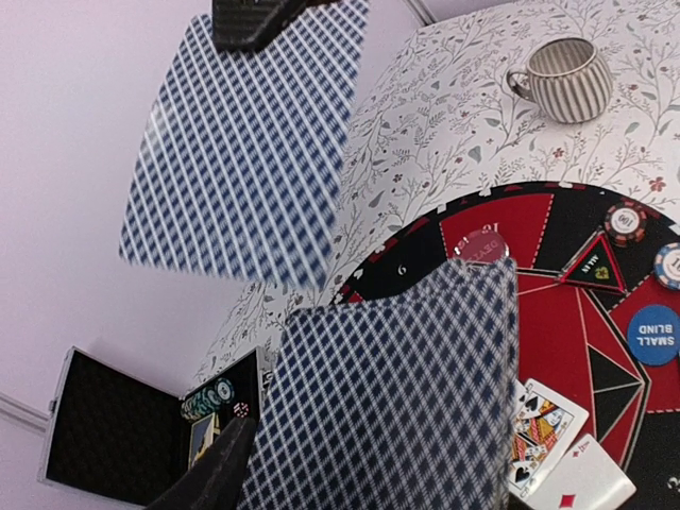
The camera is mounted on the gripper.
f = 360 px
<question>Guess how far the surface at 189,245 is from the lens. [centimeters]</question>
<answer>~8.2 cm</answer>
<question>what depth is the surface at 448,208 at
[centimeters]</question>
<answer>~41.6 cm</answer>
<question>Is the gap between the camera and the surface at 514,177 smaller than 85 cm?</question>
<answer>Yes</answer>
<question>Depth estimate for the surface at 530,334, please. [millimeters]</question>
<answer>~274 mm</answer>
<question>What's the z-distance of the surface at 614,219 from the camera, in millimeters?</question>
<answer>~252 mm</answer>
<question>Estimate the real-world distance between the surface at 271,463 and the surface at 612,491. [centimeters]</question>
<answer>~25.3 cm</answer>
